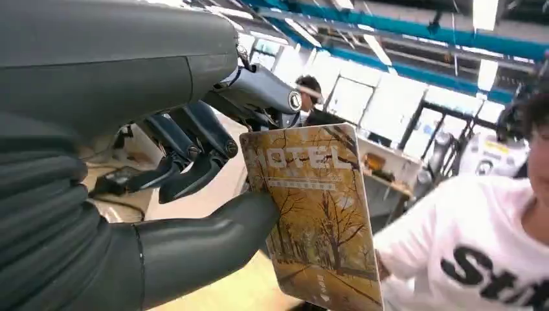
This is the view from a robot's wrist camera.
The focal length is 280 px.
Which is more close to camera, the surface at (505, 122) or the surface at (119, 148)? The surface at (119, 148) is closest.
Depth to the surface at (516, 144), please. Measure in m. 1.35 metres.
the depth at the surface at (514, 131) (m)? Somewhere near 1.37 metres.
